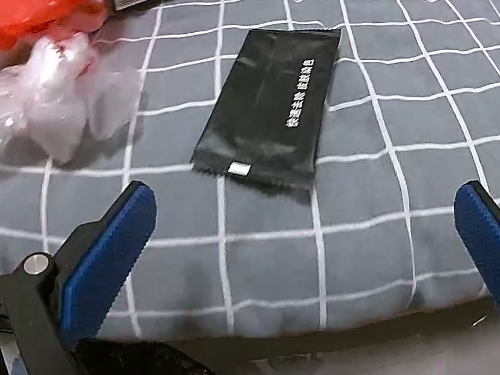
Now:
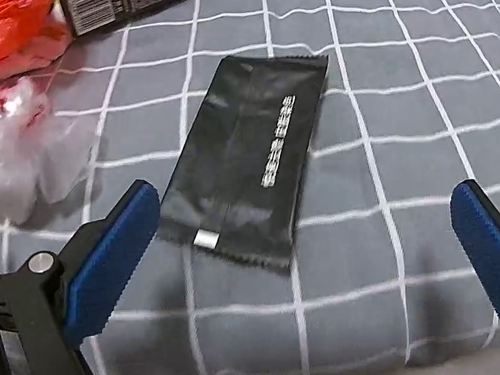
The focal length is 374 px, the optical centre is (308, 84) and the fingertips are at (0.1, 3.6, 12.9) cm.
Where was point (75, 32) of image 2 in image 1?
[114, 8]
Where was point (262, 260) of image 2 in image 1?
[287, 185]
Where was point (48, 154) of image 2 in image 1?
[101, 95]
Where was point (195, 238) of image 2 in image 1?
[229, 168]
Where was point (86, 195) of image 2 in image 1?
[129, 137]
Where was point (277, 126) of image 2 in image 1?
[299, 82]
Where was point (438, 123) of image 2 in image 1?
[435, 87]
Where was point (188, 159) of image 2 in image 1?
[223, 106]
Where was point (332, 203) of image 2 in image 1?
[345, 146]
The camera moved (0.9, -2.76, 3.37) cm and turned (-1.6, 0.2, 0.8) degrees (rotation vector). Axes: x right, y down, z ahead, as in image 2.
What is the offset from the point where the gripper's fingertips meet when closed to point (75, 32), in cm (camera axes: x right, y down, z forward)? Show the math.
Same point in image 1: (114, 8)
Lens distortion: too large to triangulate
Estimated depth ≈ 21.5 cm
Right of the camera ≈ -15.7 cm
Down from the camera ≈ -3.5 cm
From the fingertips = (right, down, depth) - fingertips = (-15.7, -3.5, 21.5) - (0.1, 3.6, 12.9) = (-15.8, -7.1, 8.6) cm
Would closing now pinch that exact spot? no
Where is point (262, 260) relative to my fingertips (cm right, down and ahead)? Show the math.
Same point in image 1: (287, 185)
Lens distortion: too large to triangulate
Estimated depth ≈ 13.5 cm
Right of the camera ≈ -1.8 cm
Down from the camera ≈ 7.0 cm
From the fingertips = (right, down, depth) - fingertips = (-1.8, 7.0, 13.5) - (0.1, 3.6, 12.9) = (-1.9, 3.4, 0.6) cm
Would closing now pinch that exact spot? no
